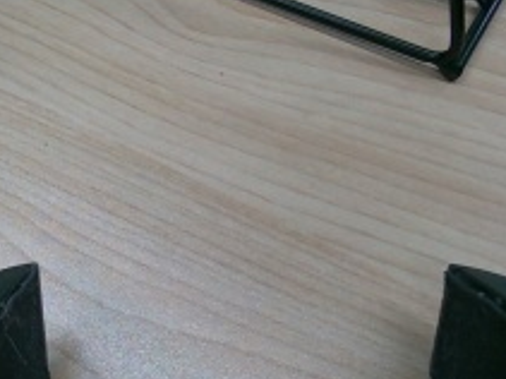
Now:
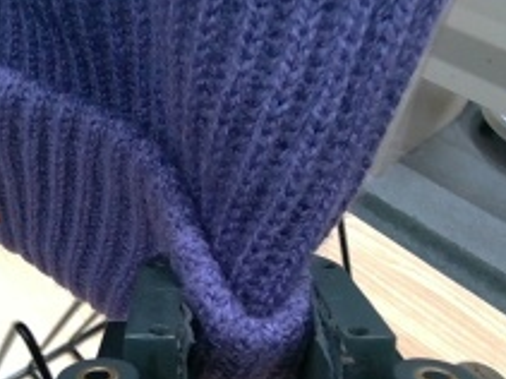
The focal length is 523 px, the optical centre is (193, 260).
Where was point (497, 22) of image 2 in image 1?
out of view
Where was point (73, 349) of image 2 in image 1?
out of view
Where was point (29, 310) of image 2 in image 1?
out of view
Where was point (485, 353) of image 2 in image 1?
out of view
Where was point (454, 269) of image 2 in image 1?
out of view
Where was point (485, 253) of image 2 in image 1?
out of view
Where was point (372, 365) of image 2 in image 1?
on the gripper
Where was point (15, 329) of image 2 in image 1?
out of view
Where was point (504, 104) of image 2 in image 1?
out of view
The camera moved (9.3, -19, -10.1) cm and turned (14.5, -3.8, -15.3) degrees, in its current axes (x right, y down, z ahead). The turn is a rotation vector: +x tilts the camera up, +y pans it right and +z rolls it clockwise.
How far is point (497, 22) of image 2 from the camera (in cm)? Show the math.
Same point in image 1: out of view, so can't triangulate
Estimated depth ≈ 113.1 cm
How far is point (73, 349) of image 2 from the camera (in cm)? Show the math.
Same point in image 1: out of view, so can't triangulate
Estimated depth ≈ 35.7 cm
